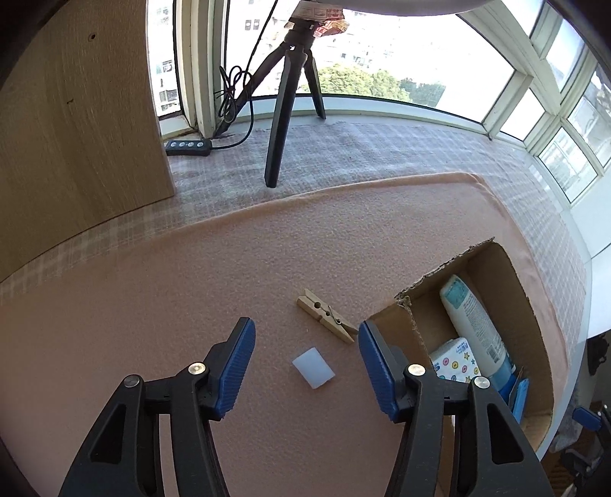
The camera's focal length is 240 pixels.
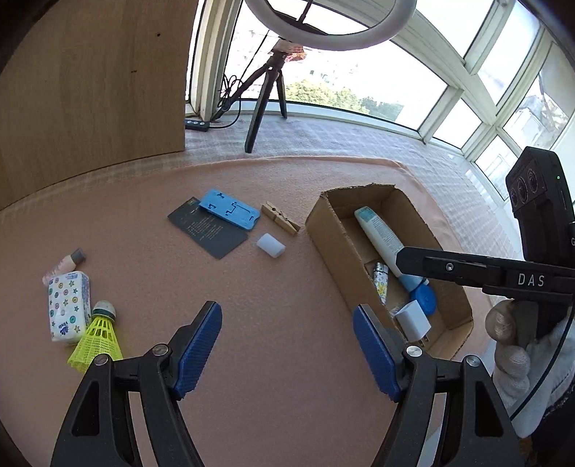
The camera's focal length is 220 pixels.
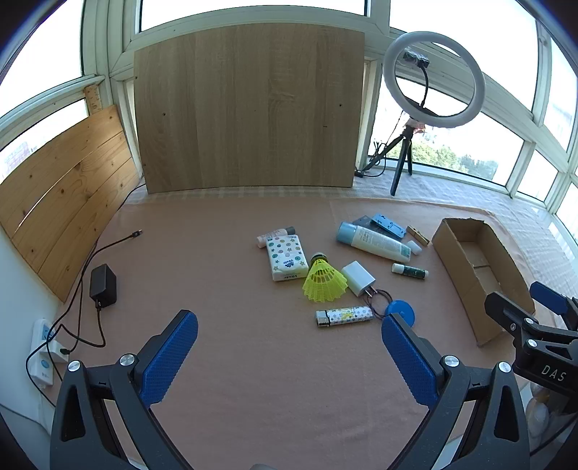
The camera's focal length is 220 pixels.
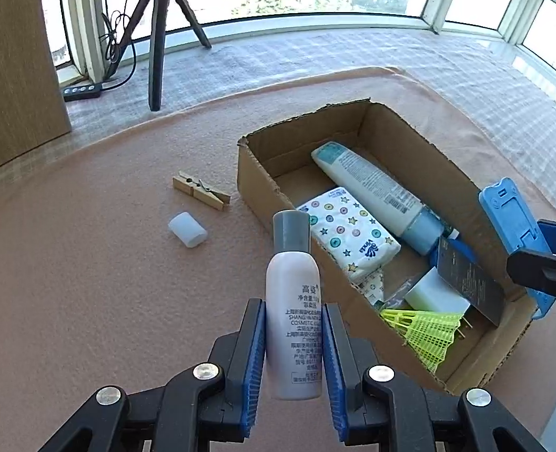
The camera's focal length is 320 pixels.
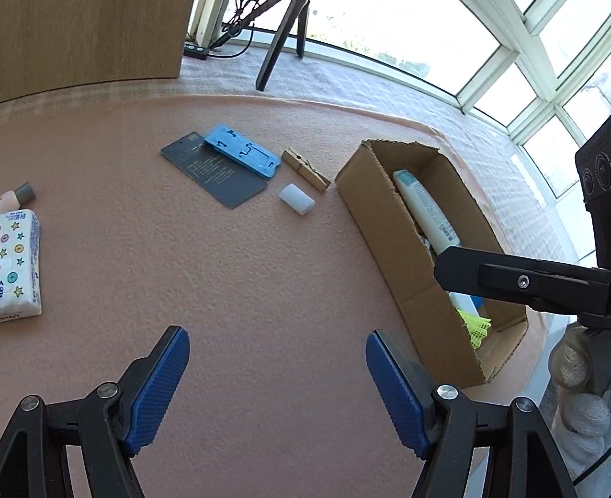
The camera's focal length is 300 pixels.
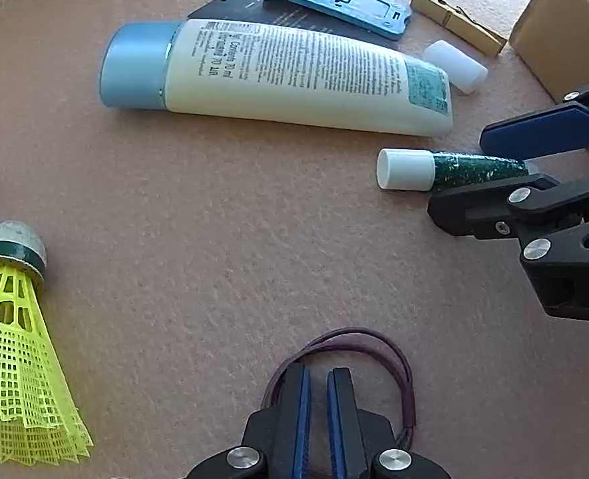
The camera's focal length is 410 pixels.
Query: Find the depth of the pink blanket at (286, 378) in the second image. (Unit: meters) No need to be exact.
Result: 0.19
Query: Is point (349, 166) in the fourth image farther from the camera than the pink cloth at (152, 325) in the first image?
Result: Yes.
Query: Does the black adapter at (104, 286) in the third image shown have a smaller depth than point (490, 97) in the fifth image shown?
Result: Yes.
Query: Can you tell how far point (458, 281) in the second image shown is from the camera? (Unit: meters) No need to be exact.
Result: 0.11
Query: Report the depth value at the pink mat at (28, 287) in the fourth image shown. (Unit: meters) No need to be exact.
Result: 0.22
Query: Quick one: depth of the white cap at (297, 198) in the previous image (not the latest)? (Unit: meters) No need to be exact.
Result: 0.27
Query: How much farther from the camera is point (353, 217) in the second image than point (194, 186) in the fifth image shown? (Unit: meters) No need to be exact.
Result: 0.10
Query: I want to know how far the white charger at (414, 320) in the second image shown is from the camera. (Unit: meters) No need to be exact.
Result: 0.23
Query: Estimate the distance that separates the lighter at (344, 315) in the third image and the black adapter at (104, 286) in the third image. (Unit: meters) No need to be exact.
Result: 0.38
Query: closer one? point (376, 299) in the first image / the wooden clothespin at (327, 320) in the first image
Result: wooden clothespin at (327, 320) in the first image
